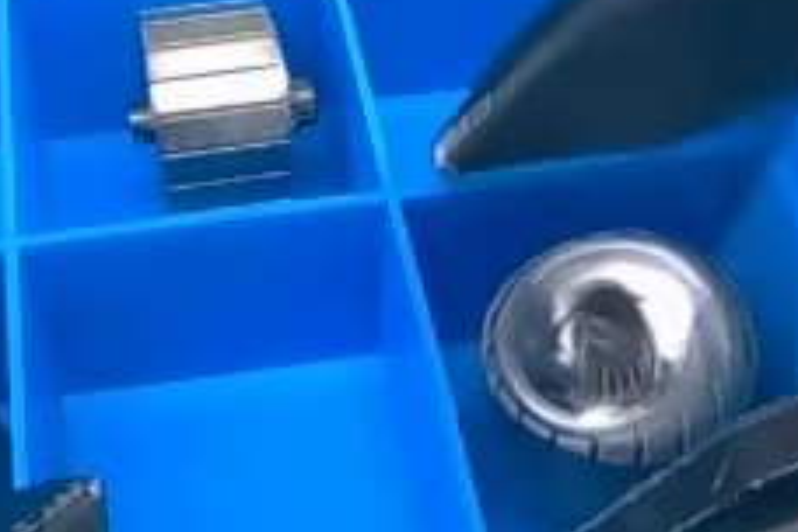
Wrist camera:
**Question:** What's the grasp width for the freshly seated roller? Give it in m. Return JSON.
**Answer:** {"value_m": 0.035}

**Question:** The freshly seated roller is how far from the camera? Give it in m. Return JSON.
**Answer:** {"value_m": 0.186}

